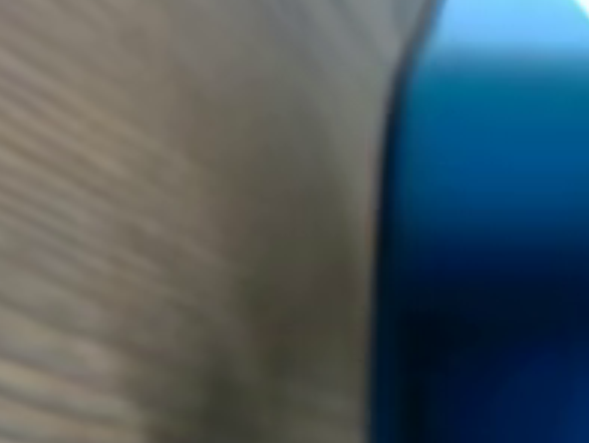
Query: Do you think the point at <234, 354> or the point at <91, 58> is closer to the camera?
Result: The point at <91, 58>
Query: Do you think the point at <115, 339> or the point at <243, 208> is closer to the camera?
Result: The point at <115, 339>
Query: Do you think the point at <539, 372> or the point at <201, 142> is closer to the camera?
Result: The point at <539, 372>
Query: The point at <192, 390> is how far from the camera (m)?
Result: Approximately 0.337 m
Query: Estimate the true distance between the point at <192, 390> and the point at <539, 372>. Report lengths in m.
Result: Approximately 0.296 m
